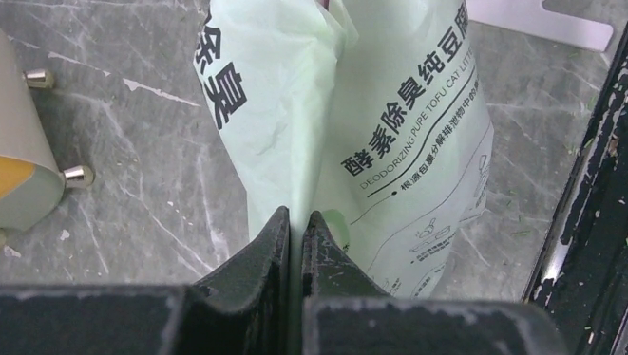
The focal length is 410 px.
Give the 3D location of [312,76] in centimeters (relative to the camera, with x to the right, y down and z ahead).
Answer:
(-0.1, -3.3, 13.2)

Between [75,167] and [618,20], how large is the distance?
1.673ft

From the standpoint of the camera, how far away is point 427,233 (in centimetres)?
21.6

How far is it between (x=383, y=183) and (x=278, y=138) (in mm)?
61

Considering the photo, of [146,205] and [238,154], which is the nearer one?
[238,154]

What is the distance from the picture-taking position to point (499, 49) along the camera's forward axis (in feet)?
1.093

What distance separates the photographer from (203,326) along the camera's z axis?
40 millimetres

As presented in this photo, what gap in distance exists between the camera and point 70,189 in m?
0.447

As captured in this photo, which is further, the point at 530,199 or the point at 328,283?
the point at 530,199

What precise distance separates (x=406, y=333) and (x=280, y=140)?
119mm

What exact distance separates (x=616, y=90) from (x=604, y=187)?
7.5cm

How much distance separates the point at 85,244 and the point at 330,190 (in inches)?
14.54

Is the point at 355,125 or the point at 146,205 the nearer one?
the point at 355,125

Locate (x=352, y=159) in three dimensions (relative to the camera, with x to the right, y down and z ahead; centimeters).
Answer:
(1.6, -0.7, 17.4)

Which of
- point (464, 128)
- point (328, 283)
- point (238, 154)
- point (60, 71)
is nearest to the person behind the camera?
point (328, 283)

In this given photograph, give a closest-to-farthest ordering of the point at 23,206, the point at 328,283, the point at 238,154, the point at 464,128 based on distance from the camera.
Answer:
the point at 328,283 < the point at 238,154 < the point at 464,128 < the point at 23,206

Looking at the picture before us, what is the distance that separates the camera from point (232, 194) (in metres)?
0.393

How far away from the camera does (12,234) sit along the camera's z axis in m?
0.424

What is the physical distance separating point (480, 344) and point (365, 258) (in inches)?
6.79

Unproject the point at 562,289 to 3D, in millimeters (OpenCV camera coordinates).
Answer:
(190, 86, 309)

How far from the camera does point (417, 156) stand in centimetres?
18.5

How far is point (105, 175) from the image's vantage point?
43.5cm

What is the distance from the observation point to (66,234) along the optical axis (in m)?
0.444
